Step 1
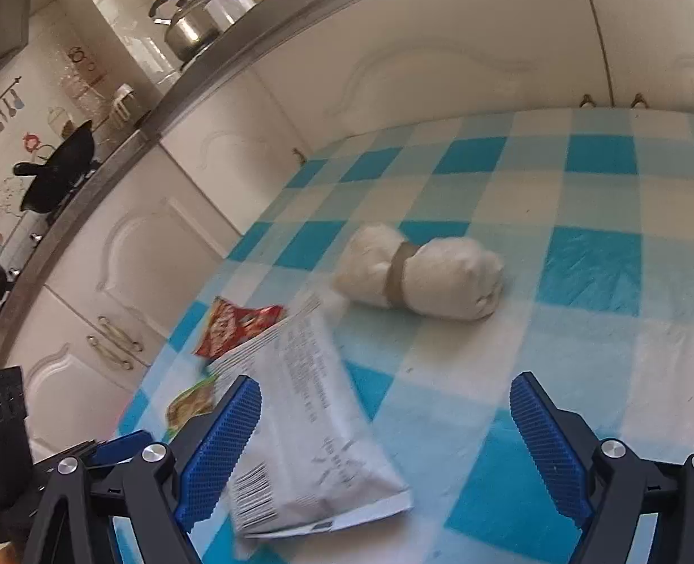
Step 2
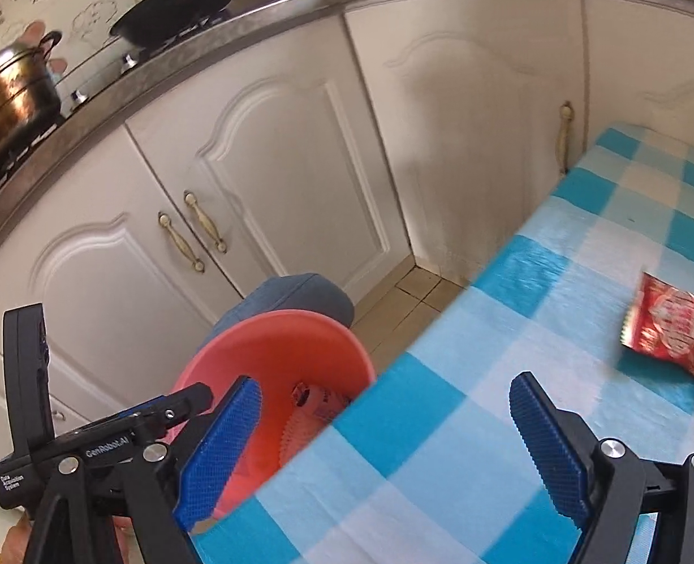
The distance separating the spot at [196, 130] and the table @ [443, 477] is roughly five hundred thirty millimetres.
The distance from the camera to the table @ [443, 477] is one hundred thirty-three millimetres.
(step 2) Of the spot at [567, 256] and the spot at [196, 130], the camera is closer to the spot at [567, 256].
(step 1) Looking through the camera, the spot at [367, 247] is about one hundred ninety-four millimetres away.
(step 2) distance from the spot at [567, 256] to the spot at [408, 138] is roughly five hundred ten millimetres
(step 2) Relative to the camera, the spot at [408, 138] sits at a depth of six hundred twenty-eight millimetres.
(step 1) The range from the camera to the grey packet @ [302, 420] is one hundred sixty-two millimetres.
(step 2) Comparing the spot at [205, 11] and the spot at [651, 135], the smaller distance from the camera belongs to the spot at [651, 135].
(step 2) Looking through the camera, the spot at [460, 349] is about one hundred seventy-five millimetres away.
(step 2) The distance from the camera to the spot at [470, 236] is six hundred eighty-nine millimetres.
